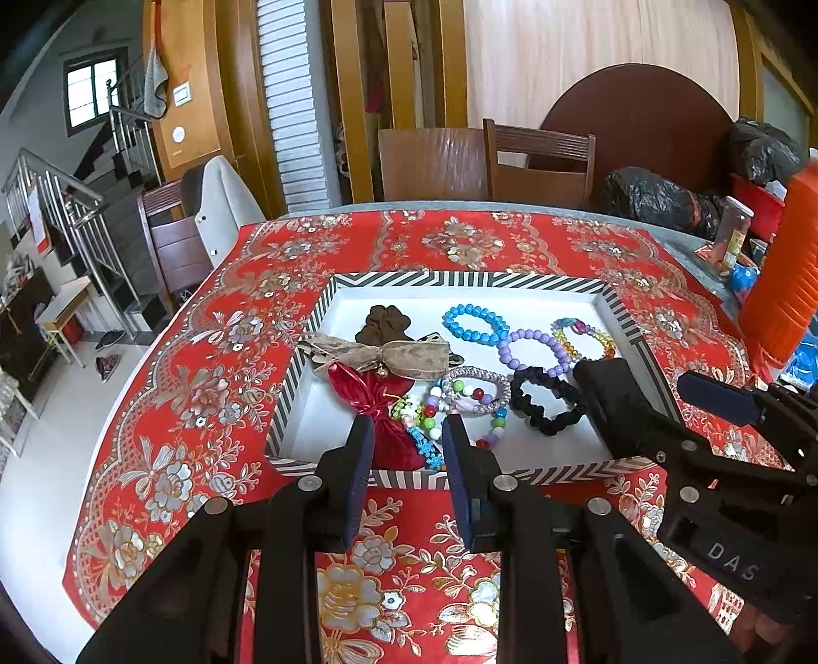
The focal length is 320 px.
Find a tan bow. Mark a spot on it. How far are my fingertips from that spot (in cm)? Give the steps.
Where the fingertips would meet: pixel (409, 425), depth ~ 13.1 cm
Tan bow: pixel (418, 360), depth ~ 25.7 cm
Ahead = object depth - fingertip depth = 25.7 - 13.1 = 12.6 cm
Right of the fingertips ~ 0.8 cm
Down from the fingertips ~ -2.0 cm
Total distance = sqrt(ahead**2 + right**2 + down**2) = sqrt(12.6**2 + 0.8**2 + (-2.0)**2) = 12.8 cm
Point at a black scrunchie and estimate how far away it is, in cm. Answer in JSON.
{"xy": [535, 374], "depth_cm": 26.2}
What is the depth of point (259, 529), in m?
0.06
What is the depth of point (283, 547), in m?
0.05
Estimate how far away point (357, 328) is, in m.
0.33
